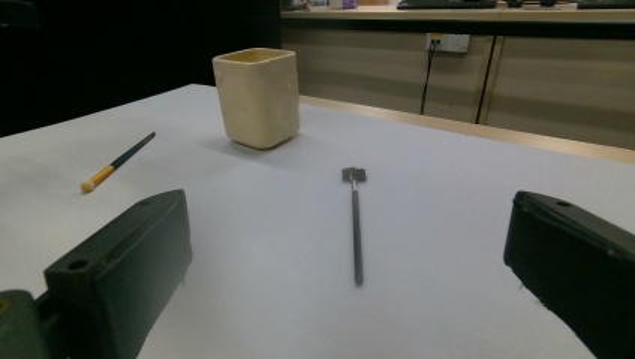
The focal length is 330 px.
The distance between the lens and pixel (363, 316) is 20.3 cm.
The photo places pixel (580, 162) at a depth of 35.6 cm.
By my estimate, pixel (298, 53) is 172.2 cm from the camera.
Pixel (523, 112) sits 133.8 cm from the camera.
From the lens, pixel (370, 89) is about 160.7 cm away.
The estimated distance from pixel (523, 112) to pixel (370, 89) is 67.1 cm.
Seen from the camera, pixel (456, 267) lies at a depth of 23.5 cm.
